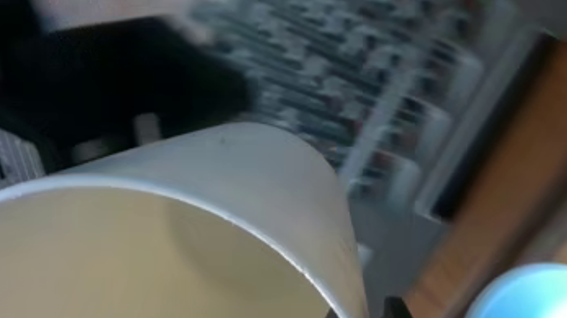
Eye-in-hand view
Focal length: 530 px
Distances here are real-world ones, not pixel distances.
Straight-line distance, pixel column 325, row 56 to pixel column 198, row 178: 18.7 inches.
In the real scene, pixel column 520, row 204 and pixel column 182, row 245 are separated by 10.2 inches, point to point.
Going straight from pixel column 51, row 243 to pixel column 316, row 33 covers 19.4 inches.
